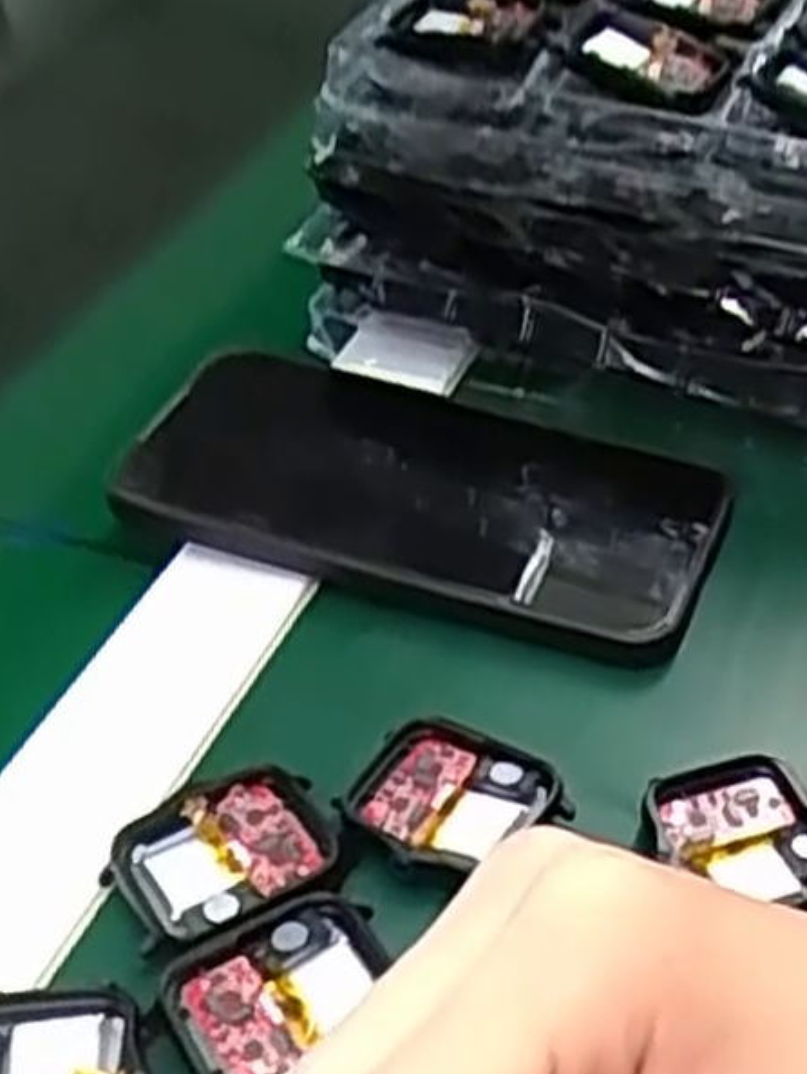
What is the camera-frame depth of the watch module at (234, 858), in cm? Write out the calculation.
Edges: (103, 879), (305, 784)
True size across the view ≈ 4.9 cm
Apparent size = √((305 - 103)² + (879 - 784)²) = 223 px
Focal length ≈ 1450 px
Distance from the camera = focal length × true size / apparent size = 1450 × 4.9 / 223 = 31.9 cm
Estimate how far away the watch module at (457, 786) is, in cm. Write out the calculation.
Edges: (424, 718), (564, 821)
True size across the view ≈ 3.9 cm
Apparent size = √((564 - 424)² + (821 - 718)²) = 174 px
Distance from the camera = focal length × true size / apparent size = 1450 × 3.9 / 174 = 32.5 cm
